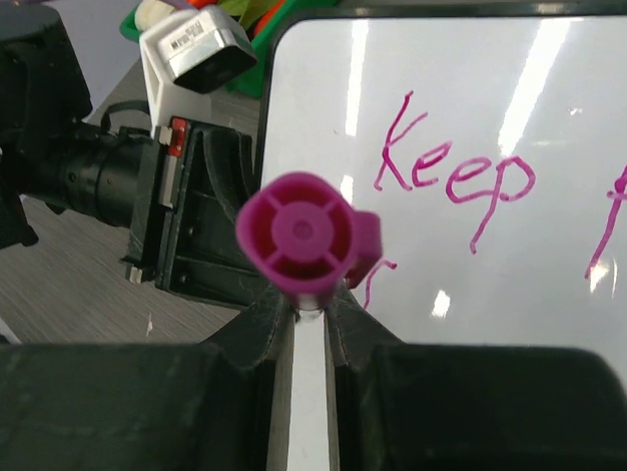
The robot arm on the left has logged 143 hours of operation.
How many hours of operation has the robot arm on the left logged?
143 hours
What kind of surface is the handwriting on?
A glossy white board
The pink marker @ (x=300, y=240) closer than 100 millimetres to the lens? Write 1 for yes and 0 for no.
1
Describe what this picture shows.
A dark gripper holds a pink marker over a white board with the word "Keep" written in pink, while a black and white robot arm is at the left and a green container of colorful items sits behind.
